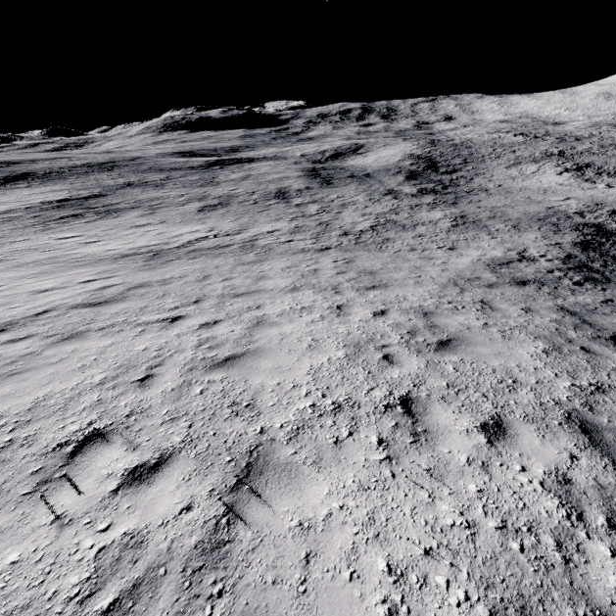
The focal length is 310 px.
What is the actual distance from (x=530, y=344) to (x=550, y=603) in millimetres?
5145

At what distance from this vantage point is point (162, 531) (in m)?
2.76

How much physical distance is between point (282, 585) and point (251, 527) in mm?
544

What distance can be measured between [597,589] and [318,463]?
7.57 feet

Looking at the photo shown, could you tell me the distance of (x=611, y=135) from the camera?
5574 centimetres

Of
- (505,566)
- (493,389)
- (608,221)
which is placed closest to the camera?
(505,566)

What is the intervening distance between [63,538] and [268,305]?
20.5ft

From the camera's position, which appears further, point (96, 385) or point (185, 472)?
point (96, 385)

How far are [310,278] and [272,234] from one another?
9542 mm

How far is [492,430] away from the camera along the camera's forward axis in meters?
3.87

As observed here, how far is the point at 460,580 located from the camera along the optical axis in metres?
2.31

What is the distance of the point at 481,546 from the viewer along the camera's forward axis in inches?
100

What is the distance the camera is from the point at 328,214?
82.2 feet

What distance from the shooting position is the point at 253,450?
361cm

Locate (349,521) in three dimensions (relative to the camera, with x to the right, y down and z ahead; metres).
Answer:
(0.36, 1.89, 2.76)

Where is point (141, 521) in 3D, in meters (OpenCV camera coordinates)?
(-1.53, 1.96, 2.86)

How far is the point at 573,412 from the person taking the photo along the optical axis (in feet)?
13.9

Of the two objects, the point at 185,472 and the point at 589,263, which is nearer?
the point at 185,472

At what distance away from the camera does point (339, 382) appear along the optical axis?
4.84 metres

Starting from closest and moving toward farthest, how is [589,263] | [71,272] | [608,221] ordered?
[71,272]
[589,263]
[608,221]

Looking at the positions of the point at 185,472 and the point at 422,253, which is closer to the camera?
the point at 185,472

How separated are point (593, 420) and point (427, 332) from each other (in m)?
3.03

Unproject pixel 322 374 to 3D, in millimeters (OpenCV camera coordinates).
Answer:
(238, 1079, 5078)
